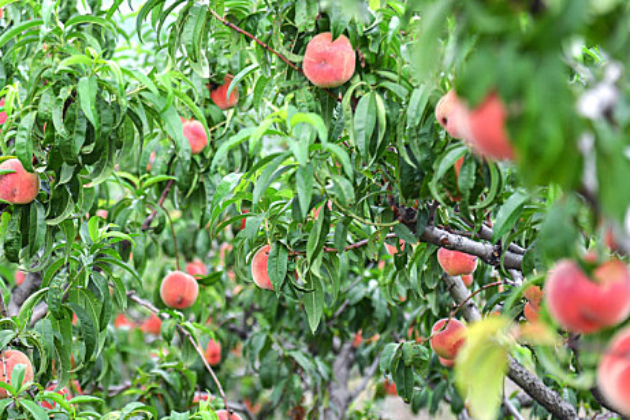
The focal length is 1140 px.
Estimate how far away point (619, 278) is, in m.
1.123
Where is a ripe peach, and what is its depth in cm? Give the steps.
Location: (489, 129)
Edges: (485, 97), (496, 158)
Span in the image = √((496 - 485)² + (158 - 97)²) = 62 px
Real span ≈ 5.8 cm
Depth = focal length · real span / span in the image = 1140 · 5.8 / 62 = 106.6 cm
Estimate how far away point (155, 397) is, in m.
2.532
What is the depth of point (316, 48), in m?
1.670
